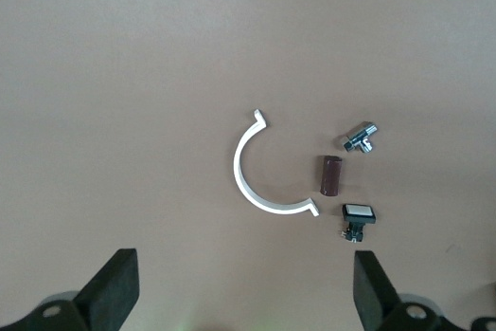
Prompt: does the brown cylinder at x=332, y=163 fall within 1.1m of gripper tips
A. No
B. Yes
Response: B

